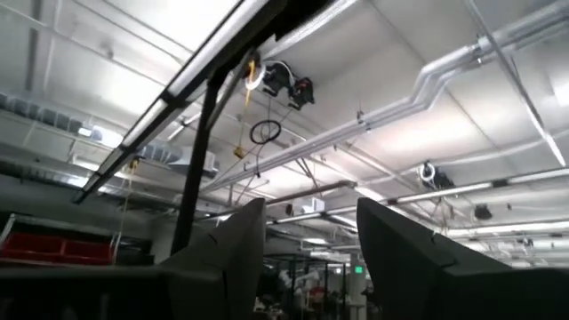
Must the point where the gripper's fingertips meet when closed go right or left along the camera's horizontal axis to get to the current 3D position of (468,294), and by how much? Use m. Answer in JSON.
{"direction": "right", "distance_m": 0.022}

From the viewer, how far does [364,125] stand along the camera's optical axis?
185.5 cm

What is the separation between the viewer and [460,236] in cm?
374.2

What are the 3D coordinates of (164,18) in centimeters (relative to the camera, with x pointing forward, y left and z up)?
(163.4, 70.4, 82.8)

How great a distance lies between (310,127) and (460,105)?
1114 millimetres

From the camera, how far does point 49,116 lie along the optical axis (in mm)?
2579

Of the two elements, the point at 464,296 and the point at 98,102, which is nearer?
the point at 464,296

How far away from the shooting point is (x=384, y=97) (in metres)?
2.029

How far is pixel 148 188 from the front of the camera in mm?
3935

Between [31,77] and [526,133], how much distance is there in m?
3.849

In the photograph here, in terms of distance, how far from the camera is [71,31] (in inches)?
70.11

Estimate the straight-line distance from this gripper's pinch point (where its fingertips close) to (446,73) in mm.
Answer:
1610

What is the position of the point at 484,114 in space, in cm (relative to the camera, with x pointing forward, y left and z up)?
(207.1, -143.8, 35.3)

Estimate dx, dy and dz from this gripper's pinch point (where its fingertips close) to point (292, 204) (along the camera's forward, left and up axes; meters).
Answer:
(3.617, -0.055, -0.524)

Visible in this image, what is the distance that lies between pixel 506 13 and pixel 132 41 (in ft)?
6.801

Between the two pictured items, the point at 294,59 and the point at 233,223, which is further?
the point at 294,59

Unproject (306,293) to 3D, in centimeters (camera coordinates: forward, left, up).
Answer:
(357.4, -24.0, -163.1)

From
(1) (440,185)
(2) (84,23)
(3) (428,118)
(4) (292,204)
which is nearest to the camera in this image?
(2) (84,23)

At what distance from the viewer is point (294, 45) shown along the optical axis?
173.4cm

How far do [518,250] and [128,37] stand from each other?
494.0cm

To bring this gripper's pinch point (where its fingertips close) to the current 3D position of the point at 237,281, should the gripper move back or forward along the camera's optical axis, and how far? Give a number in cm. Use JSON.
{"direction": "back", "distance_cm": 4.2}

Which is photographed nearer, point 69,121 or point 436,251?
point 436,251

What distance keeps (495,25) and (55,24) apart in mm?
2484

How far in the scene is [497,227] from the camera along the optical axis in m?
3.557

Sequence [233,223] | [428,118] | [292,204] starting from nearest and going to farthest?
[233,223] < [428,118] < [292,204]

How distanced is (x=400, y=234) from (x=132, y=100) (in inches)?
103.72

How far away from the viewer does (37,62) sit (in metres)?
2.042
